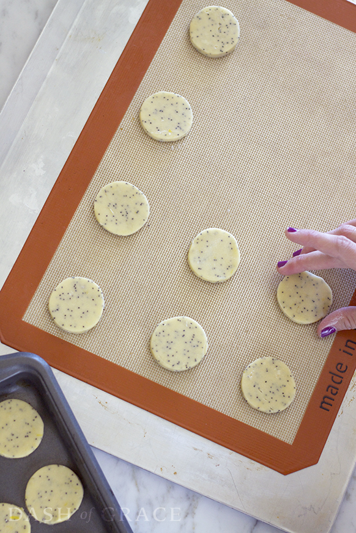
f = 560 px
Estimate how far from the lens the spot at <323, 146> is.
59.6cm.
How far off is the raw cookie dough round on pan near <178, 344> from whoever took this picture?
55.2cm.
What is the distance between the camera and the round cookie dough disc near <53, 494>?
51.6cm.
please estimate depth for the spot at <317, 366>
57.2cm.
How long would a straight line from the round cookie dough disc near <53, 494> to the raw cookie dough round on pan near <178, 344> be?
18.1cm.
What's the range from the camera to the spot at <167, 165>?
57.9cm.
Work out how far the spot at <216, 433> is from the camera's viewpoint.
55.8cm.
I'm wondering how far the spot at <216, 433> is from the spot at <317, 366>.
12.4cm.
